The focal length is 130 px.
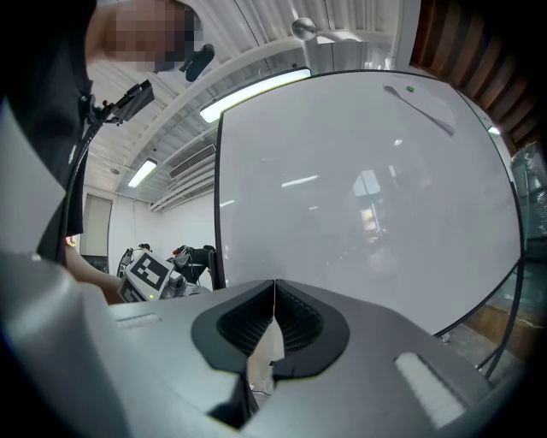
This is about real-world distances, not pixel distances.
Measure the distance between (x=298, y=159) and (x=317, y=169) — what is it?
5.6 centimetres

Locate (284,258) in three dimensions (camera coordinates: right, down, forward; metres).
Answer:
(0.021, 0.095, 0.283)

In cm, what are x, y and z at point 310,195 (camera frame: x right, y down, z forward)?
(8.1, -4.8, 28.5)

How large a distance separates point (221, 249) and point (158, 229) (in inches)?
184.50

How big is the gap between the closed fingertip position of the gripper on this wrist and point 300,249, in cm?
18.2

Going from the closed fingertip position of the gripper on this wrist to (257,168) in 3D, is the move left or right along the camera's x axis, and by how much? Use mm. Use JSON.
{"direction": "left", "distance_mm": 40}

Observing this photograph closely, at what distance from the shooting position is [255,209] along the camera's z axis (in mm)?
322

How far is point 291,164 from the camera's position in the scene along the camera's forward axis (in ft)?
1.022

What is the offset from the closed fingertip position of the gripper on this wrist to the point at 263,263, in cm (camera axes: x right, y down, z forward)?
(-2.0, 5.9, 18.8)

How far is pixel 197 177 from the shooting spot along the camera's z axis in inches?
95.88

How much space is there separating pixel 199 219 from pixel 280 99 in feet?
11.138

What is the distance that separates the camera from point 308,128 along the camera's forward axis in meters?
0.311

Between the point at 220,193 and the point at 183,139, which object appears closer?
the point at 220,193

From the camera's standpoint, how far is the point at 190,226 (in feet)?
10.272

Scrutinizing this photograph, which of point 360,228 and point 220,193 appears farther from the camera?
point 220,193

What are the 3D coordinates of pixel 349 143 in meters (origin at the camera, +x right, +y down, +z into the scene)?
(0.188, -0.184, 0.271)

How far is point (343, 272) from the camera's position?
0.241 meters

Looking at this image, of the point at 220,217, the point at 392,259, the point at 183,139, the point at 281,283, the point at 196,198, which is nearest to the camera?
the point at 281,283

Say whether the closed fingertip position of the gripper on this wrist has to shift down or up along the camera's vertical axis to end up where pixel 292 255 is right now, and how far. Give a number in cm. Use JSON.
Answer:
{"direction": "down", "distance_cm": 3.3}

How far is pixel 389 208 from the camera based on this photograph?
0.743 ft

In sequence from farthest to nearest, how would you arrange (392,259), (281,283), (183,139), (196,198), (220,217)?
1. (196,198)
2. (183,139)
3. (220,217)
4. (392,259)
5. (281,283)

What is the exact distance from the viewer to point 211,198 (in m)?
3.067

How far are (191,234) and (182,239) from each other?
15.19 inches

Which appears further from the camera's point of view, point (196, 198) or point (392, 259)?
point (196, 198)

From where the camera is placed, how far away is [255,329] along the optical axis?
74mm

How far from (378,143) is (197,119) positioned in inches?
89.41

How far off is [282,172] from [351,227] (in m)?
0.207
